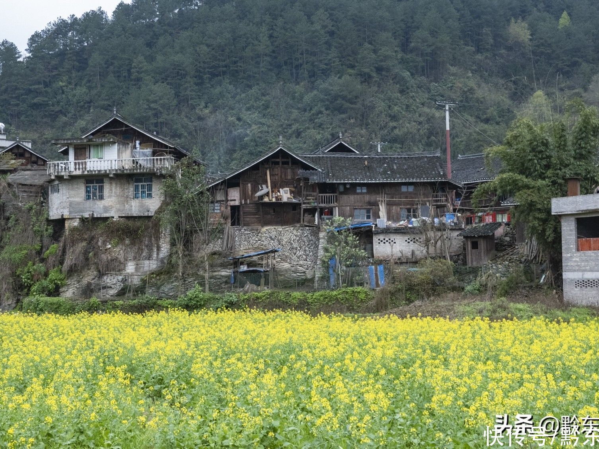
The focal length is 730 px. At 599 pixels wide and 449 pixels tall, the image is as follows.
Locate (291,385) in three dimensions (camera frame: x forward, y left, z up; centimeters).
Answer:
(1357, 15, -302)

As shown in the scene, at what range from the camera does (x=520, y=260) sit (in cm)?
3370

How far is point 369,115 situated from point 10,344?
49.5m

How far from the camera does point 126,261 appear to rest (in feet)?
126

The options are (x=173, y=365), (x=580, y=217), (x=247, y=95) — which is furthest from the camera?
(x=247, y=95)

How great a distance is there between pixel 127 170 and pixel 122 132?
3.13 metres

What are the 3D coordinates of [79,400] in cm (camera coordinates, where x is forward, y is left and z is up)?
(1220, 371, -297)

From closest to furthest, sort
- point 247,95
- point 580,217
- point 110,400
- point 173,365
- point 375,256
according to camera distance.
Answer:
point 110,400
point 173,365
point 580,217
point 375,256
point 247,95

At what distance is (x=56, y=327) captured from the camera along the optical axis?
2359 centimetres

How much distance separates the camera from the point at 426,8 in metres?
78.6

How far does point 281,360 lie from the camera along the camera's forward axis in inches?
643

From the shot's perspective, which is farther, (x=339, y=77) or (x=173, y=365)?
(x=339, y=77)

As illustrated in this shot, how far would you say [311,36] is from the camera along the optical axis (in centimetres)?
7332

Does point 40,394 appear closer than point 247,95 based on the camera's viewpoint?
Yes

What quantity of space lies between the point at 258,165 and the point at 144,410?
29452 millimetres

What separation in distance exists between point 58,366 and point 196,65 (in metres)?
58.9

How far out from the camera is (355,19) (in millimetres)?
73715

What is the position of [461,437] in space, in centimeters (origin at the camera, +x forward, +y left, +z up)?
(1011, -225, -296)

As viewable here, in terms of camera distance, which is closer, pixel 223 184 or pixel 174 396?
pixel 174 396

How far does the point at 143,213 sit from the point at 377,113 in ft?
103

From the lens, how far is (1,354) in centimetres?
1773

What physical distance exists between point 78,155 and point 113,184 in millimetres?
2940

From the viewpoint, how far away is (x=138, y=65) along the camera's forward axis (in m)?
72.2
